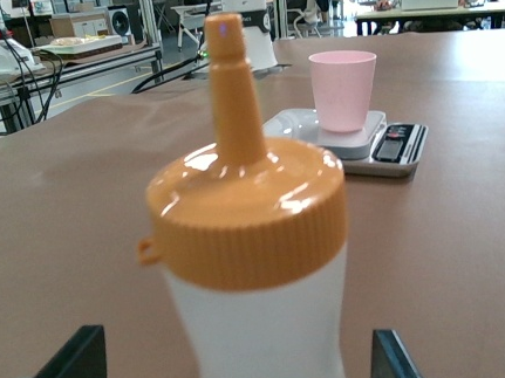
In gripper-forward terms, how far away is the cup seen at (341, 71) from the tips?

approx. 0.338 meters

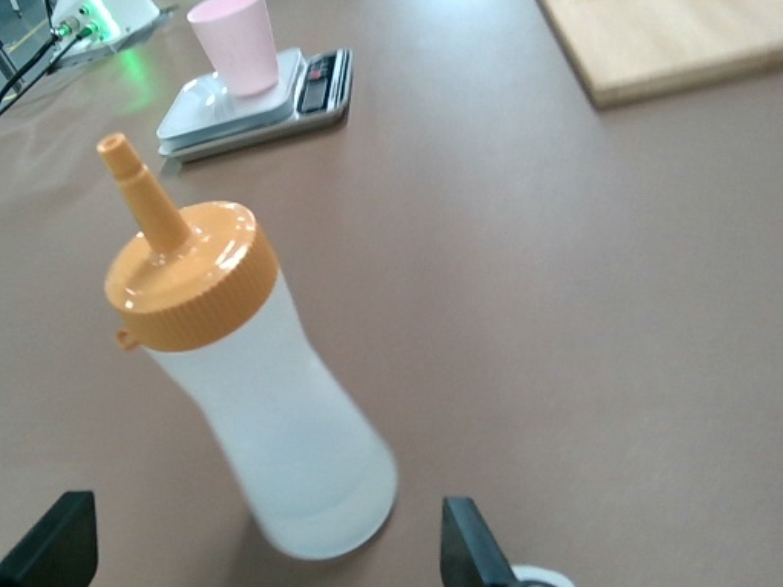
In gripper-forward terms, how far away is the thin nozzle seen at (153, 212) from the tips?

approx. 0.023 meters

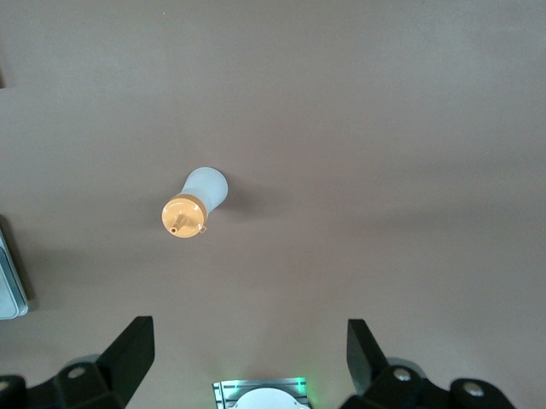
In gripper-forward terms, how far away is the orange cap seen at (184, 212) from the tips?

approx. 0.251 meters

